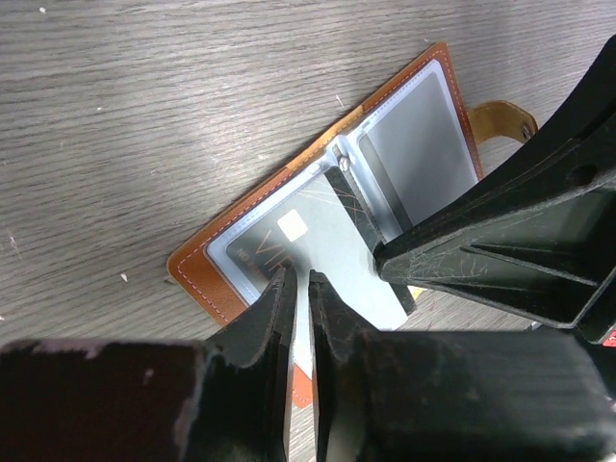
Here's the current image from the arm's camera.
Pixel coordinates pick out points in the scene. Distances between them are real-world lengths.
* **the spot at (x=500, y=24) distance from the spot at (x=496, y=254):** 131 millimeters
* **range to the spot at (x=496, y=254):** 146 millimeters
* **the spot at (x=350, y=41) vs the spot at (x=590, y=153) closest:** the spot at (x=590, y=153)
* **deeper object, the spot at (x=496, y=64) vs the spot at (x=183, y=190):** the spot at (x=496, y=64)
